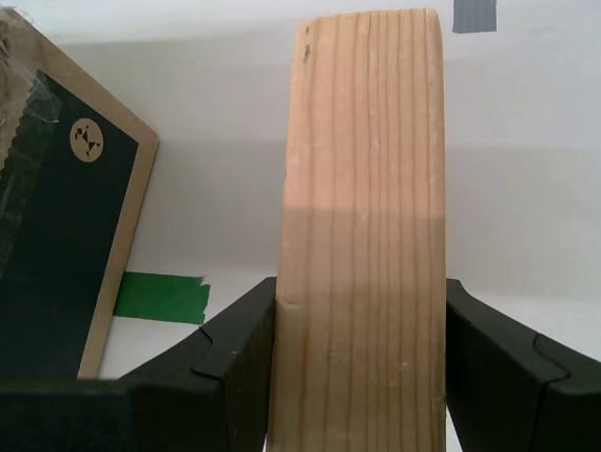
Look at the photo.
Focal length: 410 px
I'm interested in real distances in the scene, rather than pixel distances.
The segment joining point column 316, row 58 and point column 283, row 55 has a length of seven inches.
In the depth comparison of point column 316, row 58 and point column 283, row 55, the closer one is point column 316, row 58.
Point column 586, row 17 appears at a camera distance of nine inches.
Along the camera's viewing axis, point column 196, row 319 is nine inches out.
